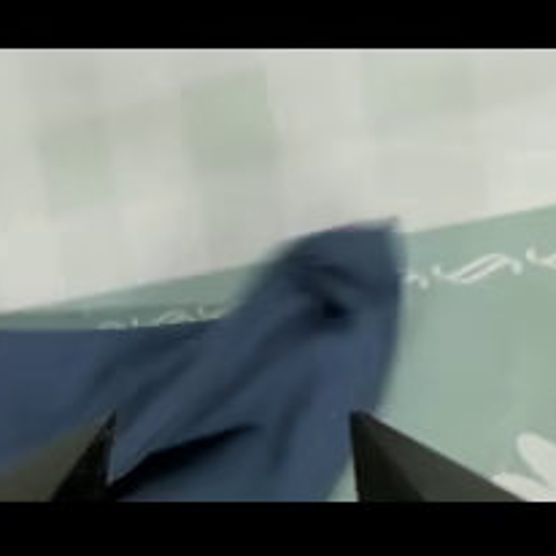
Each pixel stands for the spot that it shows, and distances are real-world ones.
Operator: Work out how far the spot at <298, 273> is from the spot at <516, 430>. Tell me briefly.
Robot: ~11.2 cm
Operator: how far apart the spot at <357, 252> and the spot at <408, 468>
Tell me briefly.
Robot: They're about 13.3 cm apart.
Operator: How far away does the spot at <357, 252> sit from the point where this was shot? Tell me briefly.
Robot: Looks like 27.2 cm.
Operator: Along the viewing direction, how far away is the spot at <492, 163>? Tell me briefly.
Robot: Looks like 25.6 cm.
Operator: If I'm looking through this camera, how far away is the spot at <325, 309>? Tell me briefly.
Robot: 28.0 cm.
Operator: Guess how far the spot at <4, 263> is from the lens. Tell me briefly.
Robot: Depth: 32.4 cm.
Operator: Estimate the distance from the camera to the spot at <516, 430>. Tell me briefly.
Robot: Around 26.3 cm.
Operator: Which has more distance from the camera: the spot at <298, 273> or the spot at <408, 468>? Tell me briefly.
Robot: The spot at <298, 273>, by depth.
